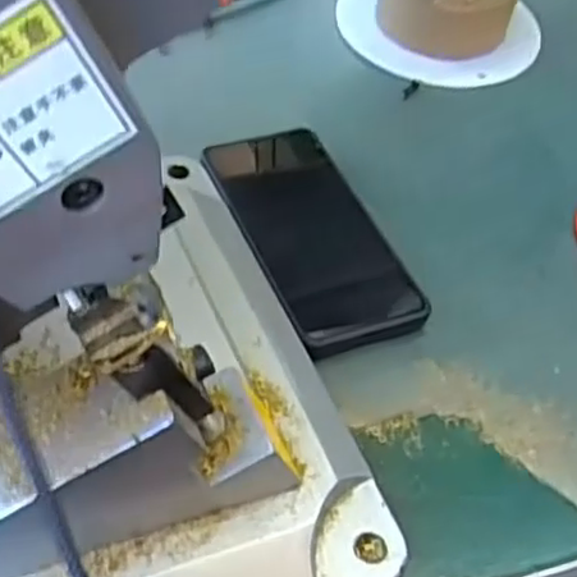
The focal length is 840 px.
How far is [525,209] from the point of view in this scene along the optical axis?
0.544 meters

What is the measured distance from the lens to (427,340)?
463 millimetres

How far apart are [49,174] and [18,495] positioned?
0.140 metres

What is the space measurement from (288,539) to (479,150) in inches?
13.15

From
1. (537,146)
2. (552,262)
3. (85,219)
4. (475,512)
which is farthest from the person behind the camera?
(537,146)

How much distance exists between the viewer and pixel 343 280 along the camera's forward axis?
18.16 inches

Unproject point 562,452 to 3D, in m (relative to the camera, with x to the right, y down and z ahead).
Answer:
(0.137, 0.082, 0.423)

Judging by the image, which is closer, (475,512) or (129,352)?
(129,352)

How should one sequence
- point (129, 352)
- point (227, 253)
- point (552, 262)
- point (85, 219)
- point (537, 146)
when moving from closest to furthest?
point (85, 219)
point (129, 352)
point (227, 253)
point (552, 262)
point (537, 146)

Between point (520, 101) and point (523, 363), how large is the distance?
240mm

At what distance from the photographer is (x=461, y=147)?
58.3cm

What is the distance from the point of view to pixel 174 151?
52.1 centimetres

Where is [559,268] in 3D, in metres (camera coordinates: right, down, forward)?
(0.158, -0.011, 0.508)

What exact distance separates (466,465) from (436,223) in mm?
169

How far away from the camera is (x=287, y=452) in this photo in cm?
36.5

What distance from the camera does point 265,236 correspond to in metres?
0.477

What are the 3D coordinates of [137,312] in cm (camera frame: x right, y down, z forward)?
(-4.7, 0.8, 25.8)

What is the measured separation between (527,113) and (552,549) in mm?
336

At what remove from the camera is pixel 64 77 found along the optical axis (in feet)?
0.562

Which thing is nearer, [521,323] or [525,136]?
[521,323]

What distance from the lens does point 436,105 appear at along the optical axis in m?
0.609

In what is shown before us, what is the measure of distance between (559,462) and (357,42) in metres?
0.355
